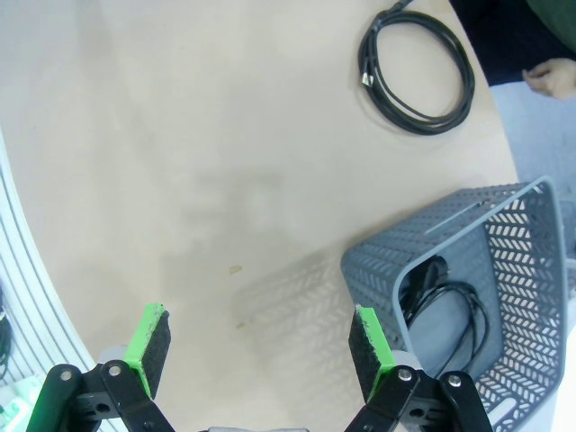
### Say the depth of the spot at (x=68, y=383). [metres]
The camera is 0.070m from the spot at (x=68, y=383).

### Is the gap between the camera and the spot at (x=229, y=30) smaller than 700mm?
yes

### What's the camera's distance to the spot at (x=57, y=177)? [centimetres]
I'd say 27.1cm.

